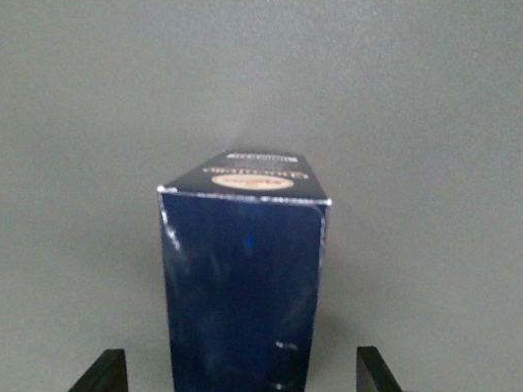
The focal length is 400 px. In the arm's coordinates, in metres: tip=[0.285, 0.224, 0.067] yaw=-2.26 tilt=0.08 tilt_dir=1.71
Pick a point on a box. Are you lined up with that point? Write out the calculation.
Box: pixel (244, 277)
Going straight down, the gripper lands at: (237, 347)
Gap right in the picture ~ 0.008 m
Gap up in the picture ~ 0.048 m
Picture right, in the arm's axes = (cos(yaw), sin(yaw)) = (cos(-2.26), sin(-2.26)) = (-0.636, -0.772)
Picture up, in the arm's axes = (-sin(yaw), cos(yaw)) = (0.772, -0.636)
Move = gap right * picture right + gap up * picture up = 0.008 * (-0.636, -0.772) + 0.048 * (0.772, -0.636) = (0.032, -0.037) m
Target = tip + move = (0.285, 0.224) + (0.032, -0.037) = (0.317, 0.187) m
Length of the move = sqrt(0.032**2 + (-0.037)**2) = 0.049 m
Lined up (within 0.02 m)? 0.049 >= 0.02, so no
